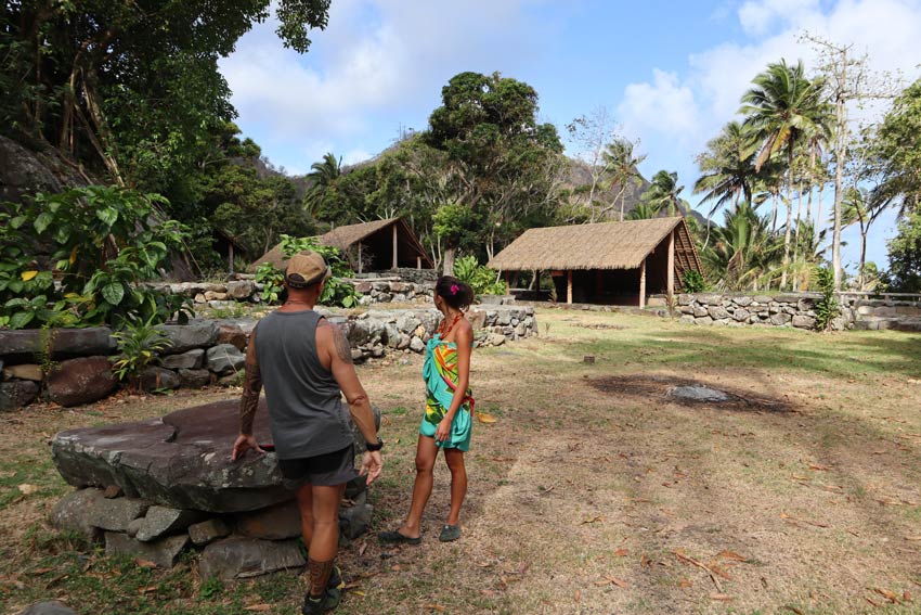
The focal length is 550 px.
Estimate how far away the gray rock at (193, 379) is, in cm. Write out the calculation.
Endpoints: (178, 379), (212, 378)
Real size ~ 41.4 cm
Apparent size = sqrt((212 - 178)**2 + (379 - 378)**2) = 34 px
Depth = focal length * real size / apparent size = 550 * 41.4 / 34 = 669.7 cm
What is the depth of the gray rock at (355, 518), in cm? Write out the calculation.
Endpoints: (358, 494), (358, 537)
Real size ~ 25.4 cm
Apparent size = 537 - 494 = 43 px
Depth = focal length * real size / apparent size = 550 * 25.4 / 43 = 324.9 cm
